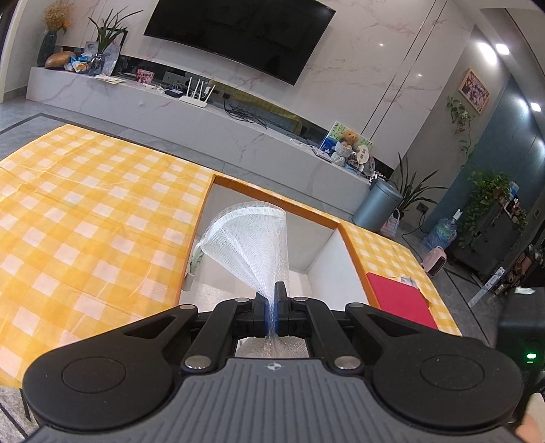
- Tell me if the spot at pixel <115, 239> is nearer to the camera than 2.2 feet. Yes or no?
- Yes.
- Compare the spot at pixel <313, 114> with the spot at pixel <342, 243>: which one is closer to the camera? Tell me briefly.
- The spot at pixel <342, 243>, it seems.
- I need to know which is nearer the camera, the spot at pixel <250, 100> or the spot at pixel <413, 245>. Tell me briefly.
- The spot at pixel <250, 100> is closer.
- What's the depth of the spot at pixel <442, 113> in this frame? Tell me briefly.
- I'd say 6.1 feet.
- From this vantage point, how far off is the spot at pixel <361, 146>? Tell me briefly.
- 6.4 feet from the camera.
